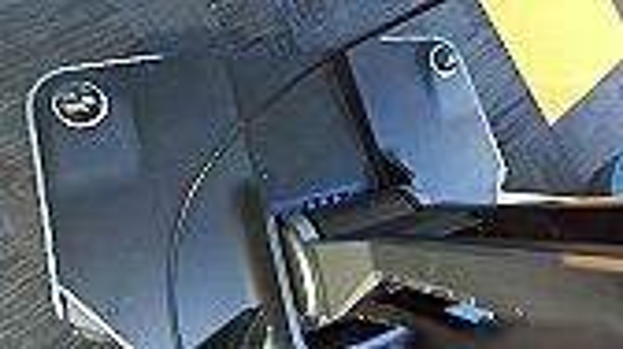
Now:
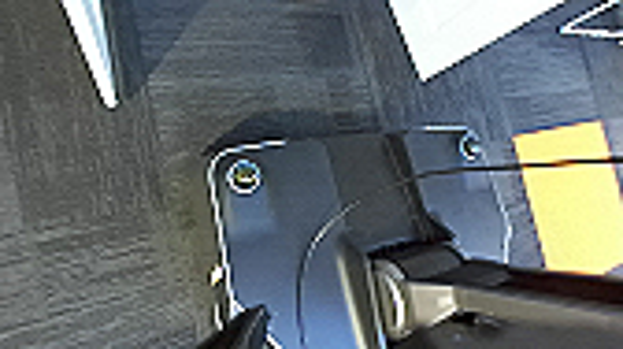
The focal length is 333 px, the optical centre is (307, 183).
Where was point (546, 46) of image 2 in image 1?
out of view
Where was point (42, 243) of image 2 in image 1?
out of view
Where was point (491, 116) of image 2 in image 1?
out of view
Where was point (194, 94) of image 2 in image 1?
out of view
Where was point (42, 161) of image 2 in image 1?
out of view
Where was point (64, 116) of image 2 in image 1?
out of view
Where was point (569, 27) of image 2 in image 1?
out of view
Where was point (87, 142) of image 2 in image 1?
out of view
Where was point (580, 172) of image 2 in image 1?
out of view
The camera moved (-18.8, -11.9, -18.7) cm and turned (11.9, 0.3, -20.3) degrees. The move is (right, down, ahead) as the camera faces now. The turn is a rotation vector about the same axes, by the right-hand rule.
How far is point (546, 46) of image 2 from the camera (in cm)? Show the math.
Match in image 1: out of view, so can't triangulate
Depth ~ 146.4 cm
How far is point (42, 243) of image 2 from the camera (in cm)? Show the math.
Match in image 1: out of view, so can't triangulate
Depth ~ 66.9 cm
